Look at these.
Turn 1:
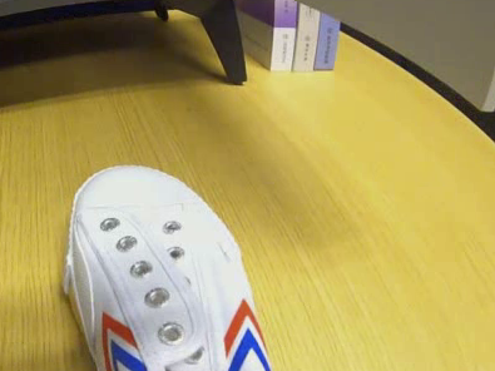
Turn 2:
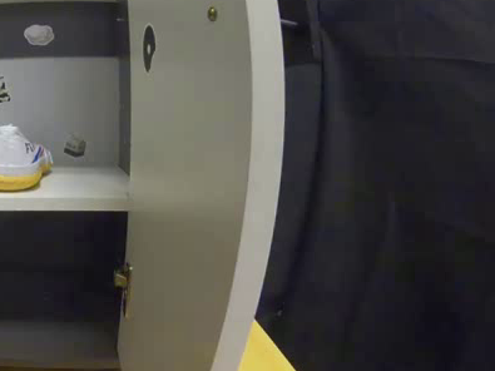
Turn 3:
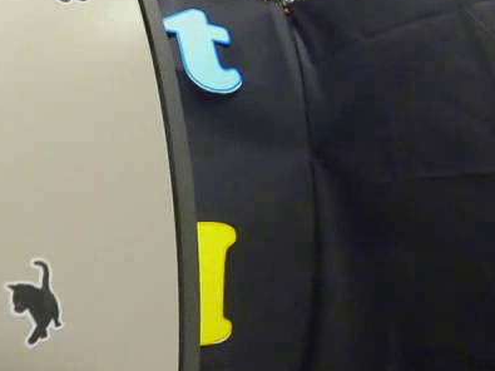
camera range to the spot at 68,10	0.303 metres
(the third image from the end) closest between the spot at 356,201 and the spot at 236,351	the spot at 236,351
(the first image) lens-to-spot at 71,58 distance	0.424 metres
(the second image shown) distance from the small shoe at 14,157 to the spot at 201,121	0.245 metres
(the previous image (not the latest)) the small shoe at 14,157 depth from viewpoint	0.342 metres
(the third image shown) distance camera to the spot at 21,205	0.243 metres
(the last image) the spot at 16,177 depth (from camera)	0.244 metres
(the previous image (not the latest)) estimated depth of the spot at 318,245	1.096 metres
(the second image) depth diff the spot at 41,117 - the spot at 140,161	0.231 metres
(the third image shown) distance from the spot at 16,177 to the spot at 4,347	0.141 metres
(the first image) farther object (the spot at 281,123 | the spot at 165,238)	the spot at 281,123
